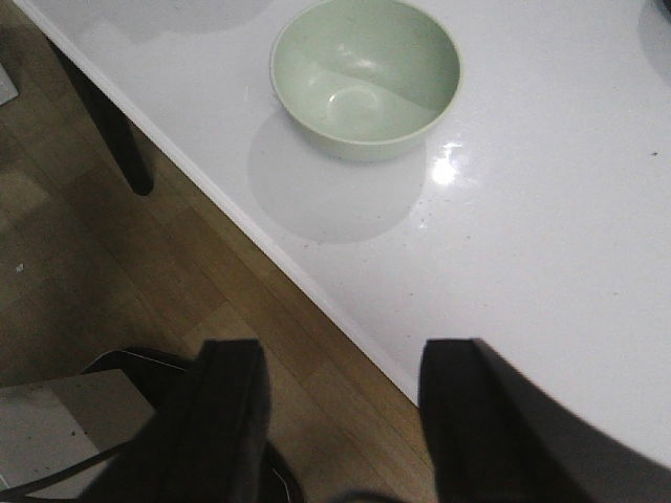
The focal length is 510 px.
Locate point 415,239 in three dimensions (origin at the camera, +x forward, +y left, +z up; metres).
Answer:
(0.369, -0.060, 0.000)

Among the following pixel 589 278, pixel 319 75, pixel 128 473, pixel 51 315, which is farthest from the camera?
pixel 51 315

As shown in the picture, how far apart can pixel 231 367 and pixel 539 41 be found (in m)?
0.450

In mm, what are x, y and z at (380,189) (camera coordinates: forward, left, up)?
(385, -36, 38)

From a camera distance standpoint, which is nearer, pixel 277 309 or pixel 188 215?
pixel 277 309

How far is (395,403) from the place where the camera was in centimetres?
106.0

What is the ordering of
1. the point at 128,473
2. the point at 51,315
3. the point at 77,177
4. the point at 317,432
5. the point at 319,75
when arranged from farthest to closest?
the point at 77,177 > the point at 51,315 > the point at 317,432 > the point at 319,75 > the point at 128,473

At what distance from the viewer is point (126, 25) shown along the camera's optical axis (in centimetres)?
44.6

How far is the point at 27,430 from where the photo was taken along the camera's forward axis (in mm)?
588

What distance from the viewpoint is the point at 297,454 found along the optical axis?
1.024m

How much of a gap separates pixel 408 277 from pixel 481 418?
0.276 metres

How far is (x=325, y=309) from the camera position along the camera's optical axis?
0.350 meters

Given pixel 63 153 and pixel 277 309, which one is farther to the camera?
pixel 63 153

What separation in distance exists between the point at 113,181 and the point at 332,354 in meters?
0.684

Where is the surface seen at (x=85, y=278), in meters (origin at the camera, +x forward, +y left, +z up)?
(1.175, 0.557, -0.088)

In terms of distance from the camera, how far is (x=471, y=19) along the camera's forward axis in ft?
1.501

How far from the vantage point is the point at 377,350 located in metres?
0.337

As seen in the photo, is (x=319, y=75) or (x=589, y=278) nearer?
(x=589, y=278)

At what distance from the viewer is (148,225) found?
48.25 inches

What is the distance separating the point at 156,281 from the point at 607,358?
1.014m

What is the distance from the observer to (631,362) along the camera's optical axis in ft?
1.105

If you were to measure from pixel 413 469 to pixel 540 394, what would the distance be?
1.031 meters

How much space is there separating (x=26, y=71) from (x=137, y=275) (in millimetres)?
697
